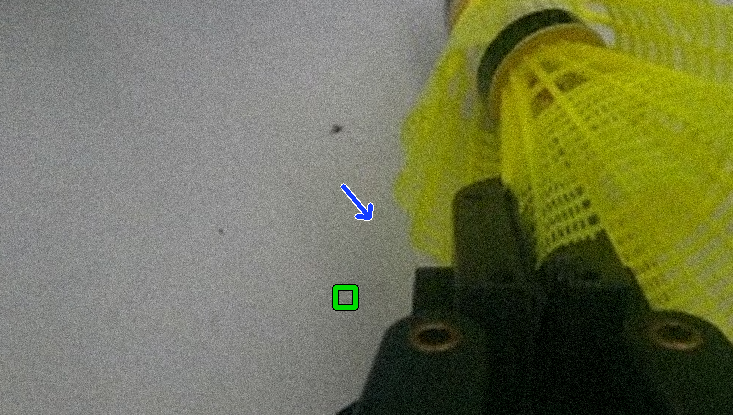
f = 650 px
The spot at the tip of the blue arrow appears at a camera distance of five inches.
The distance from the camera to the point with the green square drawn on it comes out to five inches.
